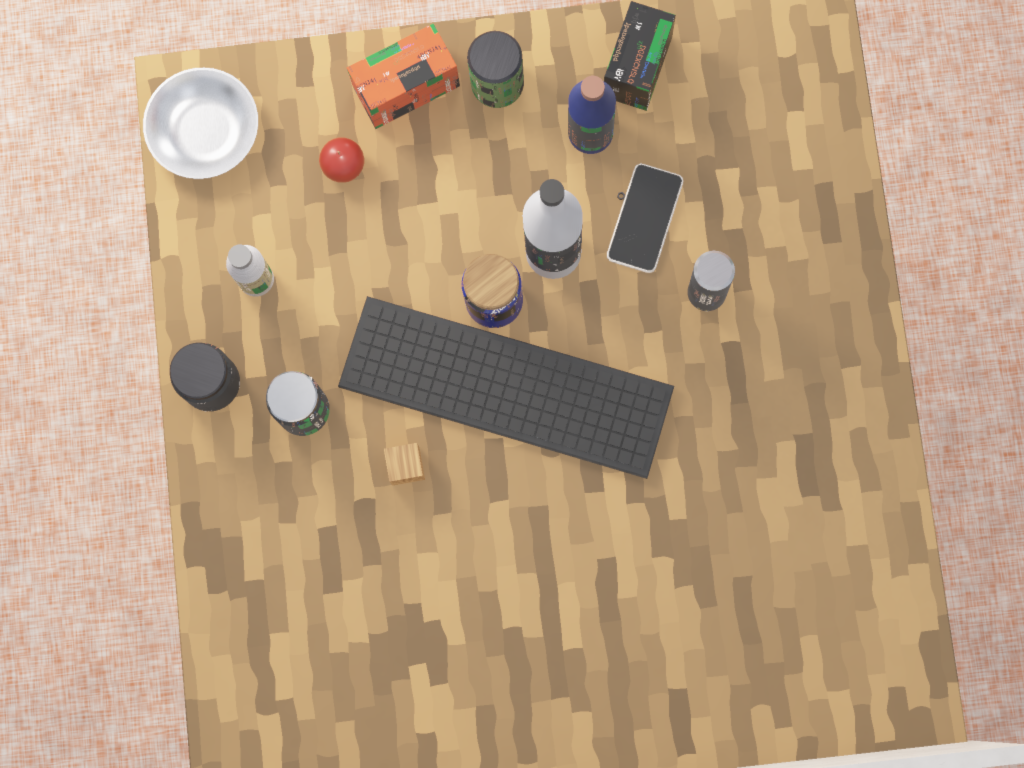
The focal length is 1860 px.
* **the bowl located at (200, 123) depth (from camera):** 8 feet.
* **the surface at (636, 77) to the block located at (404, 464) straight line:** 2 feet.
* **depth at the surface at (428, 38):** 8 feet.
* **the surface at (508, 39) depth estimate:** 8 feet.
* **the bottle located at (591, 115) camera distance:** 8 feet.
